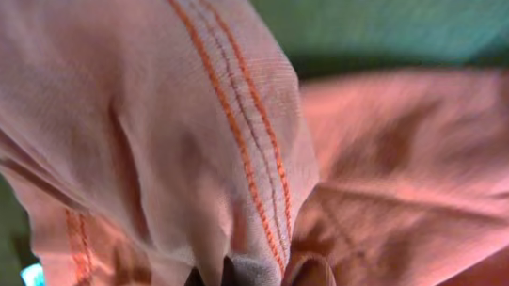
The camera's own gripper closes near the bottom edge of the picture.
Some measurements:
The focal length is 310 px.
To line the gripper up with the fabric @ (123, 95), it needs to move 32 mm to the left.
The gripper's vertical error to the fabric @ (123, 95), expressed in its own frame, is 48 mm up.
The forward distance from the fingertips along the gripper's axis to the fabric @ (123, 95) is 35 mm.
